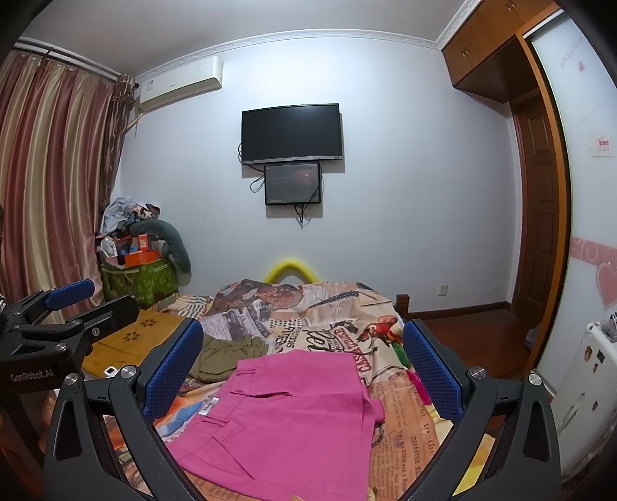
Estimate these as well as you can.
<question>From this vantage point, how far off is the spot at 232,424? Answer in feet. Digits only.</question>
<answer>1.0</answer>
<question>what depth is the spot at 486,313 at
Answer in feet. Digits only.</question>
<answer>5.7</answer>
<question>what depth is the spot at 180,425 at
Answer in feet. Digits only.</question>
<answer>1.0</answer>
